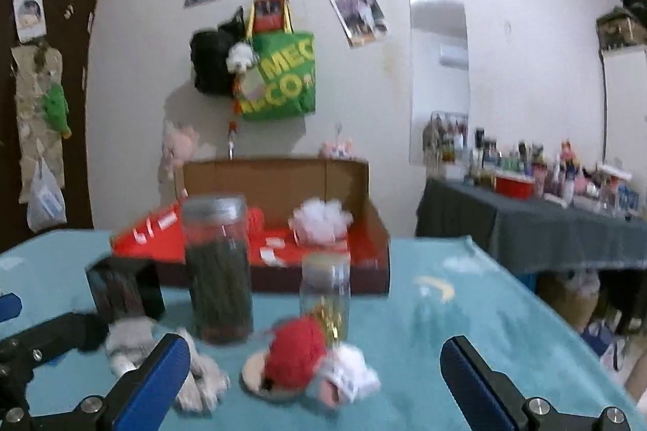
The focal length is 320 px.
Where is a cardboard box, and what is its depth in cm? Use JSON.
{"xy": [274, 185], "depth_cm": 57.0}
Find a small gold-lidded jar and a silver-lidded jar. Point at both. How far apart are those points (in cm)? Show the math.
Small gold-lidded jar: at (325, 272), depth ≈ 24.5 cm
Silver-lidded jar: at (215, 222), depth ≈ 23.0 cm
Gap in the image plane ≈ 9.2 cm
Depth gap = 24.5 − 23.0 = 1.5 cm
Straight-line distance = √(gap in the image plane² + depth gap²) = √(9.2² + 1.5²) = 9.3 cm
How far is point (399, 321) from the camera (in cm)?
30.7
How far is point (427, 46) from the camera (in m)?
1.17
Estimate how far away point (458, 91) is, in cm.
122.8
